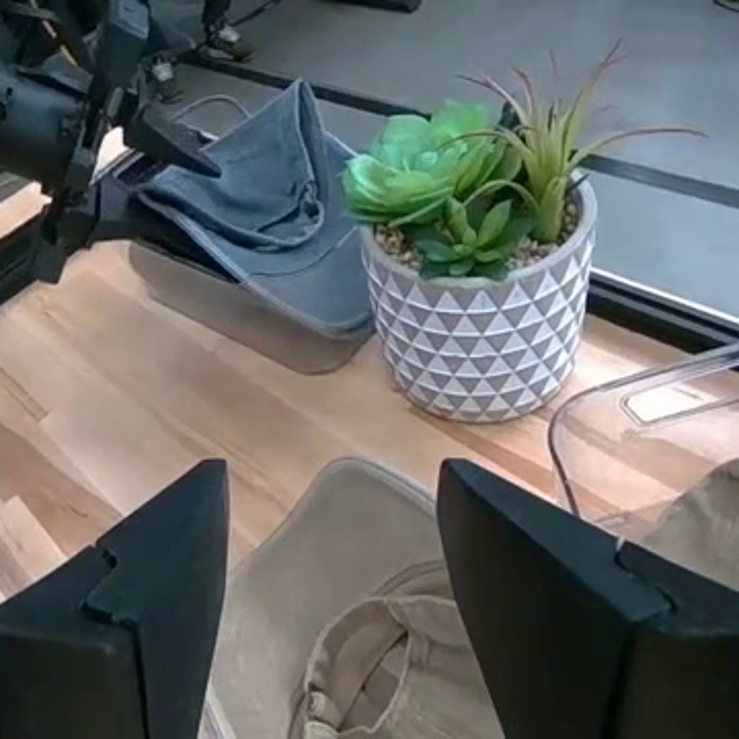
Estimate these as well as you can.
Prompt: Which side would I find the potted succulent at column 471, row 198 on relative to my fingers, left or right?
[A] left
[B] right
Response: B

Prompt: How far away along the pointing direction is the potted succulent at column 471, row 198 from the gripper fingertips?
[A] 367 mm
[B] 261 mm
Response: B

